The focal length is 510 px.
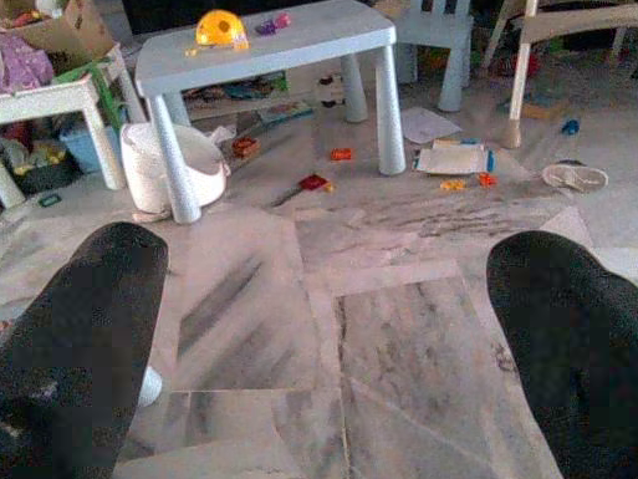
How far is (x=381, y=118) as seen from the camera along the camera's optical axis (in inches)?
57.34

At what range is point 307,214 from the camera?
143.7cm

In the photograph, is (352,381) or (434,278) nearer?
(352,381)

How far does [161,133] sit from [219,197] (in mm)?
302

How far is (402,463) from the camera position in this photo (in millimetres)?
855

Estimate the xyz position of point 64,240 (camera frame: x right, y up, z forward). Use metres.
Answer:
(-0.755, -0.004, 1.477)

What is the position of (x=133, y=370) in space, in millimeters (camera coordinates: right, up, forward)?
(-31, -22, 85)

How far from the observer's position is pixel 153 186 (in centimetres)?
147.5

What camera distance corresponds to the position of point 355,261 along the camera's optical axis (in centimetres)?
125.3

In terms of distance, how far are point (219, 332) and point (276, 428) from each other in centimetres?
27.5

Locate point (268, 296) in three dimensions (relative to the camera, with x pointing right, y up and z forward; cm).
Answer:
(-11.8, -13.3, 118.5)

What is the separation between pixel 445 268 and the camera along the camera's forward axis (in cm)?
120.7

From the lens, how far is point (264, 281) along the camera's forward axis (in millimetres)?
1231

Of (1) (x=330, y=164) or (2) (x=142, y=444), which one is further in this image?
(1) (x=330, y=164)

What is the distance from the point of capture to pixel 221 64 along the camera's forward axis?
1277 millimetres

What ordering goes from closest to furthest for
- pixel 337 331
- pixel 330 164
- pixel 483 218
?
1. pixel 337 331
2. pixel 483 218
3. pixel 330 164

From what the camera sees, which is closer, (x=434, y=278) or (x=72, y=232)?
(x=434, y=278)

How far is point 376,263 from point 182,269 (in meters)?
0.49

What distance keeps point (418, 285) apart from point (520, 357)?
1.09 metres

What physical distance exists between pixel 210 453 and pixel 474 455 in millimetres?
447

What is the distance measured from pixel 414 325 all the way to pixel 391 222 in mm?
370

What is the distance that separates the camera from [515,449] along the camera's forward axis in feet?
2.80

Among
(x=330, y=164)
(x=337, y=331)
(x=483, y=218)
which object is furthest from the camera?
(x=330, y=164)
